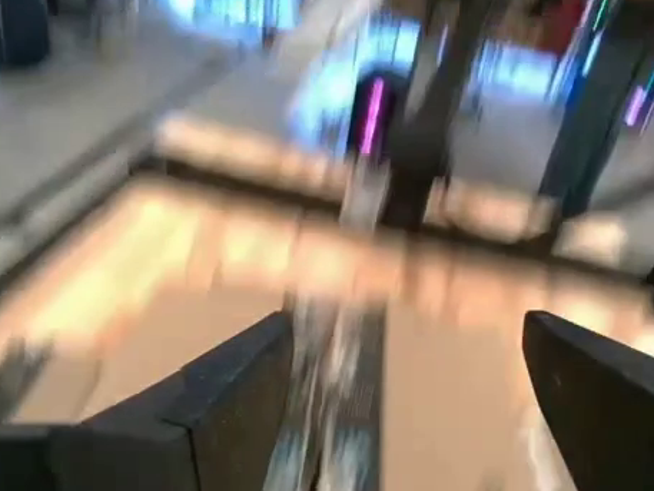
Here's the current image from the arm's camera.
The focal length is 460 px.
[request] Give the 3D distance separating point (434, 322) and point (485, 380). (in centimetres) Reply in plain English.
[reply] Best guess: 8.4cm.
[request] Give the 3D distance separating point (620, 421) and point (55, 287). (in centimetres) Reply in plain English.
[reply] Best guess: 51.6cm.
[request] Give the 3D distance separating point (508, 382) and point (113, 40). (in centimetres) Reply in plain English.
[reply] Best guess: 395.3cm.
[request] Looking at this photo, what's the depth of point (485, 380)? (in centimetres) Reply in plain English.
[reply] I'd estimate 44.6cm.
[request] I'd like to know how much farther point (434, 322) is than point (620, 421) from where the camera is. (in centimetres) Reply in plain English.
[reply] Estimated 43.5cm.
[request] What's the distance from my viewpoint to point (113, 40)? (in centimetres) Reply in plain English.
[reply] Point (113, 40) sits about 358.9cm away.
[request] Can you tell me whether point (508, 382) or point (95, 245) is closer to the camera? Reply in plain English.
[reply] Point (508, 382).
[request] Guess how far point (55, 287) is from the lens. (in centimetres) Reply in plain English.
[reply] Its depth is about 47.9cm.
